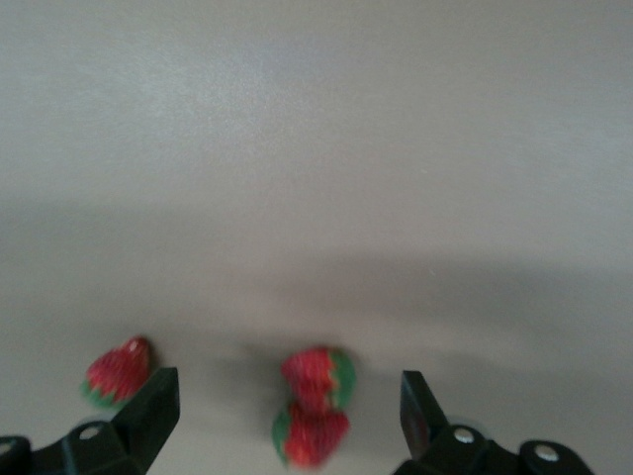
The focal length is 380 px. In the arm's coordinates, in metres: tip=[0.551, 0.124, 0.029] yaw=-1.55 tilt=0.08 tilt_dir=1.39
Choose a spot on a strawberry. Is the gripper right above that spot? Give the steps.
Strawberry: pixel (117, 375)
Spot straight below the gripper: (301, 350)
Offset right in the image ≈ -0.090 m
Offset up in the image ≈ -0.009 m
Image right, in the arm's axes = (cos(yaw), sin(yaw)) = (cos(-1.55), sin(-1.55)) = (0.021, -1.000)
Image up, in the arm's axes = (-sin(yaw), cos(yaw)) = (1.000, 0.021)
Move = offset right × image right + offset up × image up = -0.090 × (0.021, -1.000) + (-0.009) × (1.000, 0.021) = (-0.011, 0.090) m
New position = tip + move = (0.551, 0.124) + (-0.011, 0.090) = (0.540, 0.214) m
Distance to move = √((-0.011)² + 0.090²) = 0.091 m
Lined up (within 0.02 m)? 0.091 ≥ 0.02, so no
